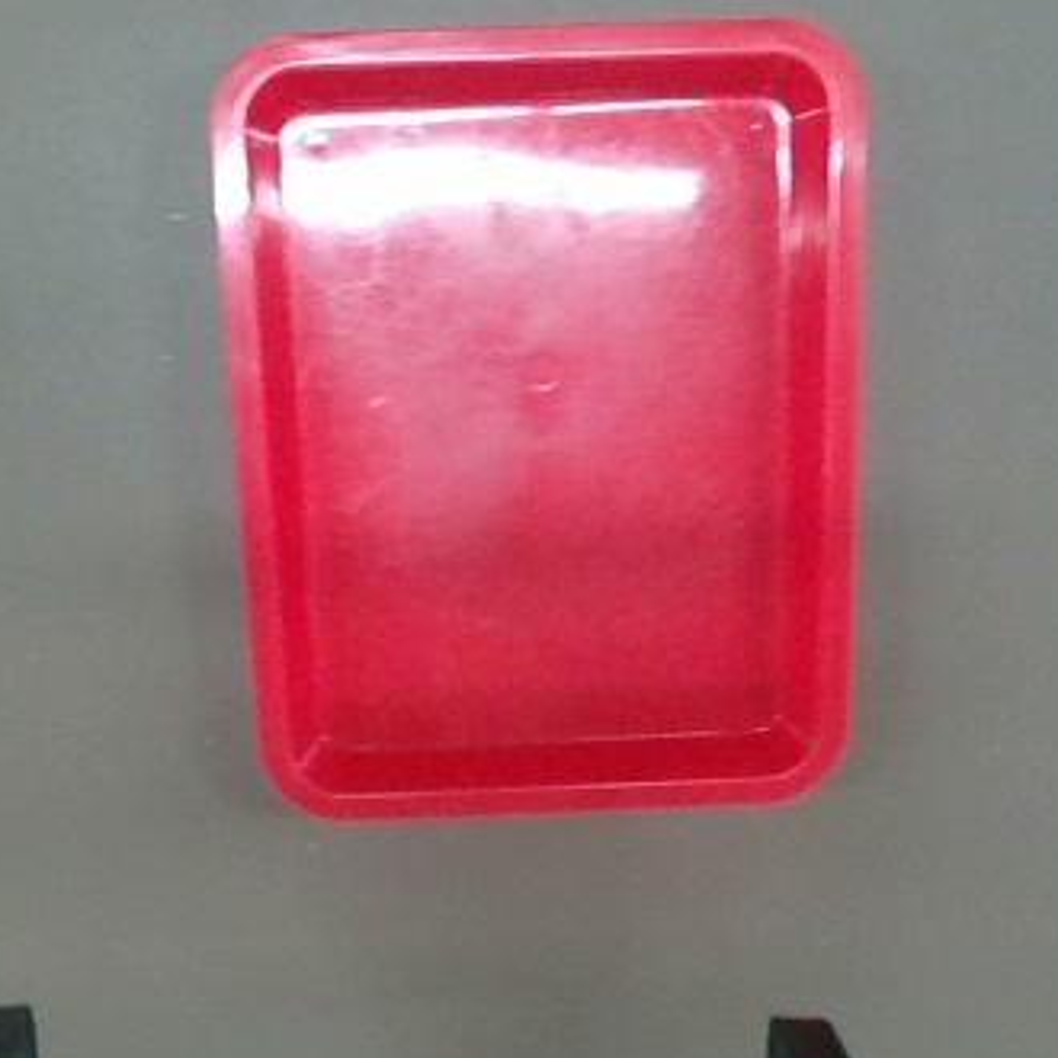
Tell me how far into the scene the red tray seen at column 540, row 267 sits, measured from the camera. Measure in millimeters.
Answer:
537 mm
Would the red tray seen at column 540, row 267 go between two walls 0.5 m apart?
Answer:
Yep
